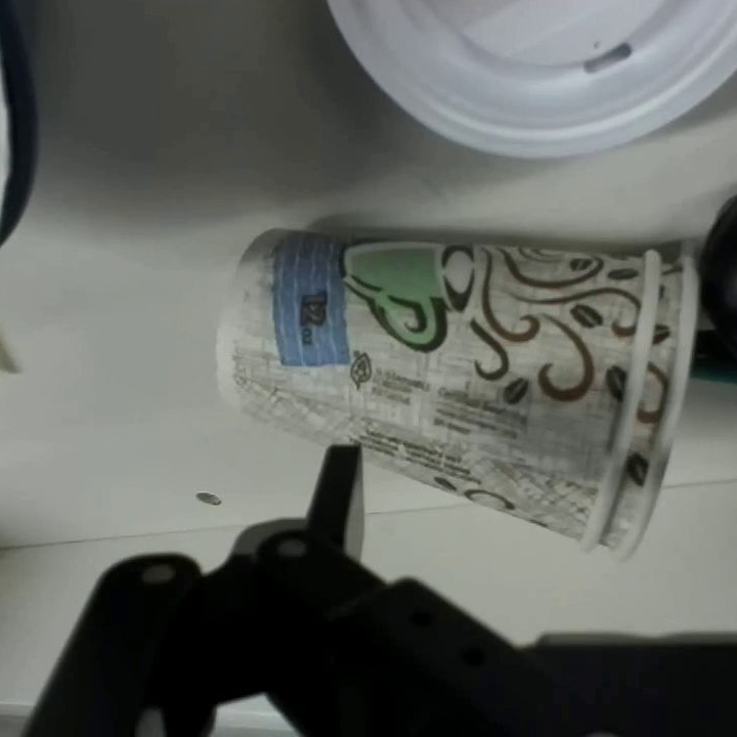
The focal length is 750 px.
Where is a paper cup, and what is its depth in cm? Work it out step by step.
Location: (450, 354)
Endpoints: (235, 285), (667, 411)
Size in pixels = √((667 - 235)² + (411 - 285)²) = 450 px
True size ≈ 12.3 cm
Depth = focal length × true size / size in pixels = 750 × 12.3 / 450 = 20.5 cm
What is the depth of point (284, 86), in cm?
20.2
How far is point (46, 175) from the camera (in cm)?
24.3
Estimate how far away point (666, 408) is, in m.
0.184
